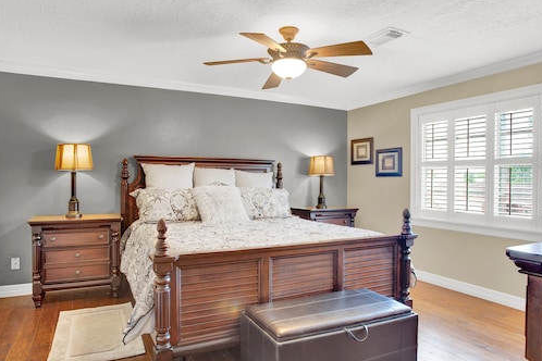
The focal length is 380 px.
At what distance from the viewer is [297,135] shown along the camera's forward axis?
545 centimetres

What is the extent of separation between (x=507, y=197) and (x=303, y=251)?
245 centimetres

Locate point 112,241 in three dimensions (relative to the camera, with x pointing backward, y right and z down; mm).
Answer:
(-3801, -1618, 630)

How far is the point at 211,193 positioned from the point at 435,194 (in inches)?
105

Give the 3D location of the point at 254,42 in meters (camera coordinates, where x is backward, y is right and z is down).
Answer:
(-3.22, -0.14, -1.16)

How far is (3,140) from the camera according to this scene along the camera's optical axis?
12.6 feet

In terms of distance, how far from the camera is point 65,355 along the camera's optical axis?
100 inches

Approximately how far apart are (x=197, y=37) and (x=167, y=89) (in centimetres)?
156

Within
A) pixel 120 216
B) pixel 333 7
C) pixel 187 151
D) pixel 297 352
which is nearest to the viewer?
pixel 297 352

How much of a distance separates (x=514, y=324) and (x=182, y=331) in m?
2.78

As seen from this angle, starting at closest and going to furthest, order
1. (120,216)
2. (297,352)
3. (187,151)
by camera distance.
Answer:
(297,352)
(120,216)
(187,151)

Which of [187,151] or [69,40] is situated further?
[187,151]

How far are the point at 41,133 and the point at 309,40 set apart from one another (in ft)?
9.66

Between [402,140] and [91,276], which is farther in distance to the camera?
[402,140]

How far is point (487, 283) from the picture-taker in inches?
153

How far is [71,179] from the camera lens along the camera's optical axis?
404 centimetres

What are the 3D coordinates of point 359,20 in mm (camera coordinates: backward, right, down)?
(-2807, 650, -1176)

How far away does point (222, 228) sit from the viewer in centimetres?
336

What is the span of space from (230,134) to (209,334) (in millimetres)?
3037

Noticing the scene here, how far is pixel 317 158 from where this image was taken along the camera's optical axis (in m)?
5.29

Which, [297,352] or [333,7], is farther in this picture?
[333,7]

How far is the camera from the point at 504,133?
3.84m

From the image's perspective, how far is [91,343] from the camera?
274 cm
